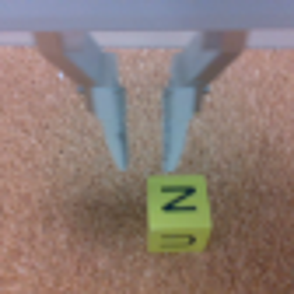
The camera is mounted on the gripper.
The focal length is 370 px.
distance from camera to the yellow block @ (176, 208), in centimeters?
20.9

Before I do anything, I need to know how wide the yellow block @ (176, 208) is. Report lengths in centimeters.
3.3

